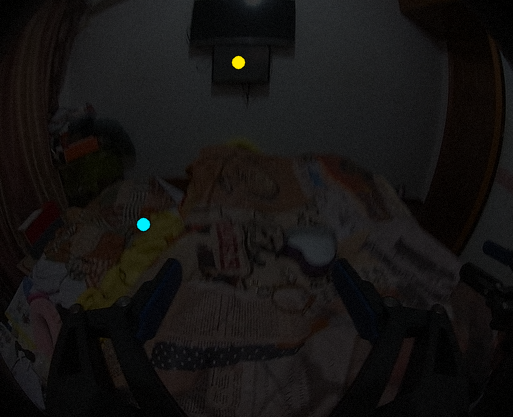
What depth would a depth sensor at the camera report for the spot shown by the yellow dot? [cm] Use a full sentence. The distance from the camera to the spot shown by the yellow dot is 107 cm.
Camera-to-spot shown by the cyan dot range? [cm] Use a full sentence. The camera sees the spot shown by the cyan dot at a depth of 73 cm.
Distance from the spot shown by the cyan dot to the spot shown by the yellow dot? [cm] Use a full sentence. The Euclidean distance from the spot shown by the yellow dot to the spot shown by the cyan dot measures 116 cm.
